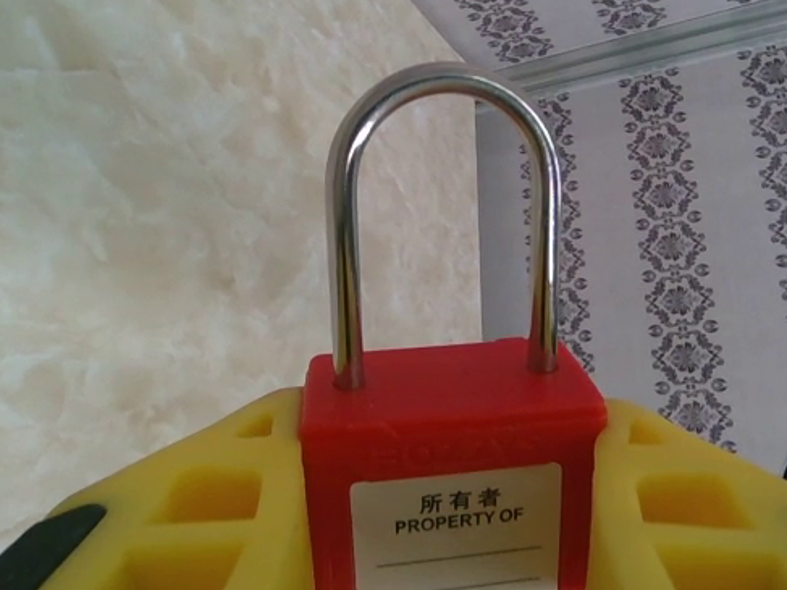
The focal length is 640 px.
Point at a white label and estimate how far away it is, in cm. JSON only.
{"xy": [477, 529], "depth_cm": 8.0}
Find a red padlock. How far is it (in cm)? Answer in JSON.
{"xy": [448, 455], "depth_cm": 7.7}
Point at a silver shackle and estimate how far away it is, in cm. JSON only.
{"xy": [416, 83], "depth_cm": 7.6}
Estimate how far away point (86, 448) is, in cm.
27.9
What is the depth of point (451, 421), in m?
0.077
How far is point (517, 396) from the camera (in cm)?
8.2
